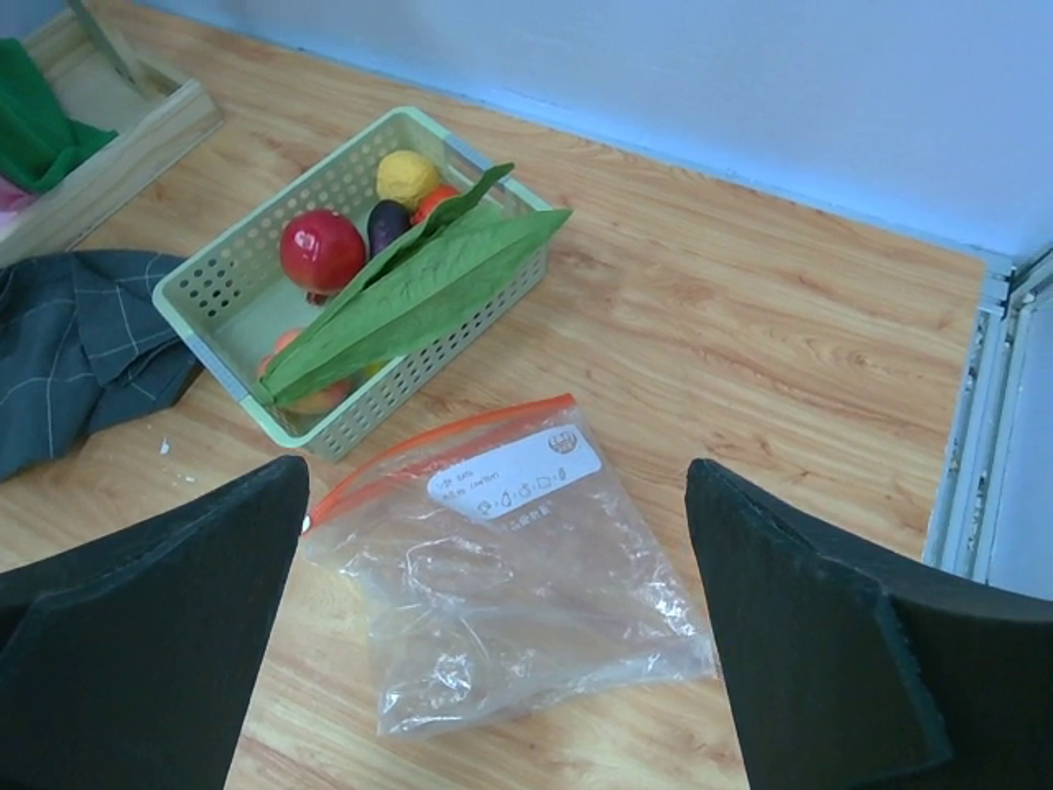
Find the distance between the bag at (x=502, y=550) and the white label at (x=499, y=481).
0.052 m
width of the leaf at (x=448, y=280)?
0.064 m
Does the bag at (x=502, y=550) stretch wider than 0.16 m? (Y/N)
Y
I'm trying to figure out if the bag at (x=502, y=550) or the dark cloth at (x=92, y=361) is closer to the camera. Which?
the bag
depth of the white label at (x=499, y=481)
0.488 m
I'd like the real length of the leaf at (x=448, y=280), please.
0.248 m
